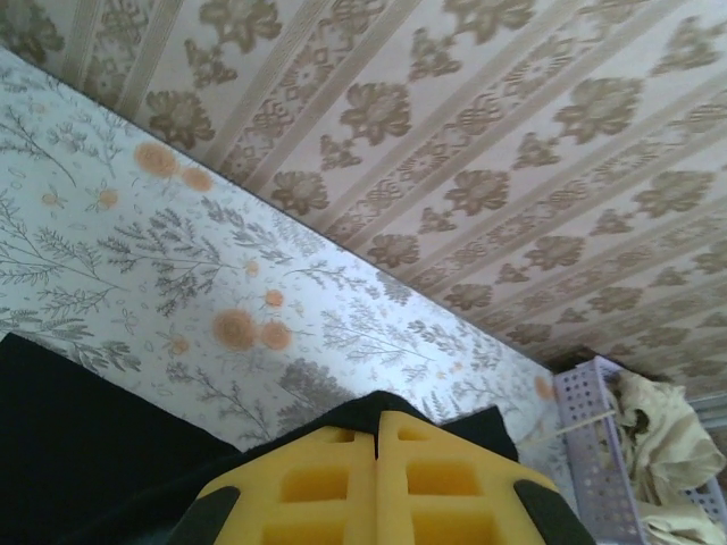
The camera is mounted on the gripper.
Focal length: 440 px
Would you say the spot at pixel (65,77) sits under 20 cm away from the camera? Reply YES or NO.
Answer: NO
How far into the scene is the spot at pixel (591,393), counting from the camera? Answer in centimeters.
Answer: Looks like 65.1 cm.
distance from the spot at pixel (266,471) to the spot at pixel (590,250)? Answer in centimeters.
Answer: Straight line: 54.0 cm.
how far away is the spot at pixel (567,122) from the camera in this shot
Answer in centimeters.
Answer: The spot at pixel (567,122) sits about 39.5 cm away.
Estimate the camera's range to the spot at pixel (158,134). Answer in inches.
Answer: It's about 17.7 in away.
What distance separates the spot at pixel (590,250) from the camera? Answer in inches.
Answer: Looks like 20.7 in.
